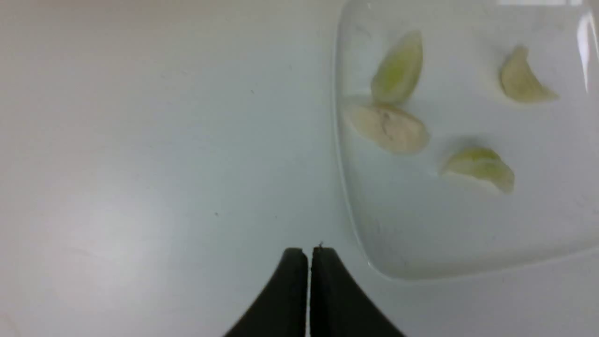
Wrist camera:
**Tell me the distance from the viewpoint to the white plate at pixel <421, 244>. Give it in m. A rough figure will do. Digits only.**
0.33

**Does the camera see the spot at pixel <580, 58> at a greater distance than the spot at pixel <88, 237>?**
yes

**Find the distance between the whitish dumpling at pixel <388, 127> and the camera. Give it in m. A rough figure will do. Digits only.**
0.30

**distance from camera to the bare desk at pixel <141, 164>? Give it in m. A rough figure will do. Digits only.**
0.29

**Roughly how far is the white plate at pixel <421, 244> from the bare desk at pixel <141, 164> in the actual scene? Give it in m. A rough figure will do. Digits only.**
0.21

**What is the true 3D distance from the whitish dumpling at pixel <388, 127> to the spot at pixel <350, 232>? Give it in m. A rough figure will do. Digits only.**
0.08

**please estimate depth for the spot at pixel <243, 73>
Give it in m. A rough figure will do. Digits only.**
0.31

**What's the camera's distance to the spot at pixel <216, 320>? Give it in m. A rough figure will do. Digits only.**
0.29

